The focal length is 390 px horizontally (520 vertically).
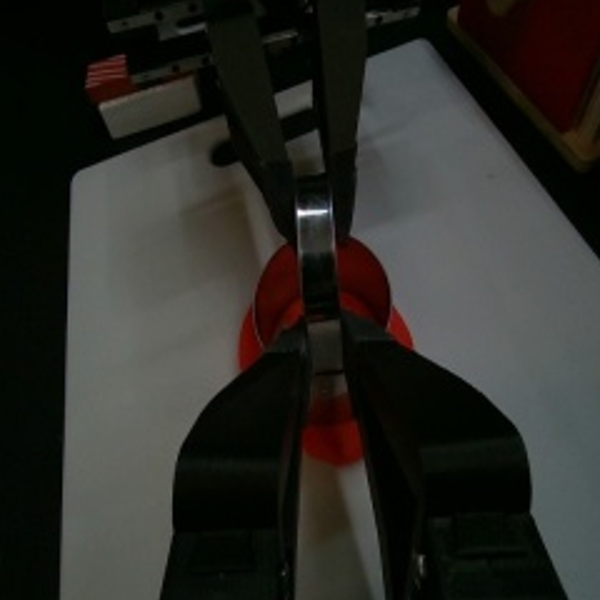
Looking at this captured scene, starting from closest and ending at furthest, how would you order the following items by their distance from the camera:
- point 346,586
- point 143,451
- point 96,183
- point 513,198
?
1. point 346,586
2. point 143,451
3. point 513,198
4. point 96,183

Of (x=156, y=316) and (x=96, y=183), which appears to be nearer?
(x=156, y=316)

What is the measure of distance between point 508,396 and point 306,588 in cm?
11.0

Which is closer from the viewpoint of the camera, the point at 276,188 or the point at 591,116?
the point at 276,188

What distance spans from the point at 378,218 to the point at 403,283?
3.9cm

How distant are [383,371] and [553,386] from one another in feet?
0.407

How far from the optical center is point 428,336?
0.197m

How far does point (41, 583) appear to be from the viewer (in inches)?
6.54

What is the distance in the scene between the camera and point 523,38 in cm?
24.4

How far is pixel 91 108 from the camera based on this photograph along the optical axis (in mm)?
331

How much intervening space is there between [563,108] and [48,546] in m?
0.320

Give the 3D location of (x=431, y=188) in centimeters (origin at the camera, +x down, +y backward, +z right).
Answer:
(-5.2, -24.2, 8.2)

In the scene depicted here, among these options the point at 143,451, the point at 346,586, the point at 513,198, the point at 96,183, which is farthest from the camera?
the point at 96,183

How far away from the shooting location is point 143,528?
17.1cm

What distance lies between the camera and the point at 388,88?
0.293m

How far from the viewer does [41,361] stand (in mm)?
218

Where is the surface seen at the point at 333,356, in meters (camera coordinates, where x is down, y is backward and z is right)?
(0.014, -0.132, 0.011)

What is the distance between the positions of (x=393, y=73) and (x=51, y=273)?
0.266m

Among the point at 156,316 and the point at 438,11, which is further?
the point at 438,11

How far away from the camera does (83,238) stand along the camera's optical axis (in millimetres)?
259

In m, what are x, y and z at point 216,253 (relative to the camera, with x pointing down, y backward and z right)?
(-0.021, -0.239, -0.051)

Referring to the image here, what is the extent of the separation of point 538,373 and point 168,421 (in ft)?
0.582

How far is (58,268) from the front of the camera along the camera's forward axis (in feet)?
0.819
